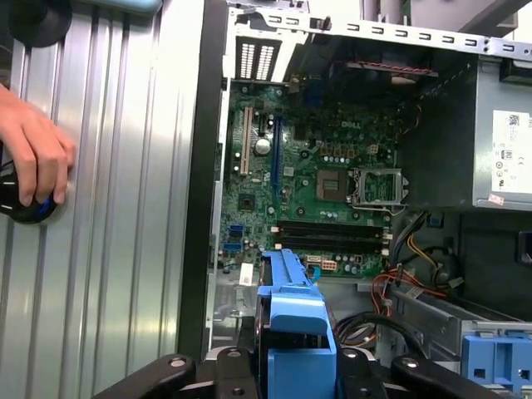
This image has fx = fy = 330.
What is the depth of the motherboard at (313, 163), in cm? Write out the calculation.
Actual size ~ 21.2 cm
Edge pixels: (305, 265), (319, 105)
Apparent size = sqrt((319 - 305)**2 + (265 - 105)**2) = 161 px
Distance = focal length * actual size / apparent size = 330 * 21.2 / 161 = 43.5 cm
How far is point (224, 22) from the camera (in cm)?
27.2
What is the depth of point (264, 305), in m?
0.121
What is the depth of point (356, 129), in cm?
44.2
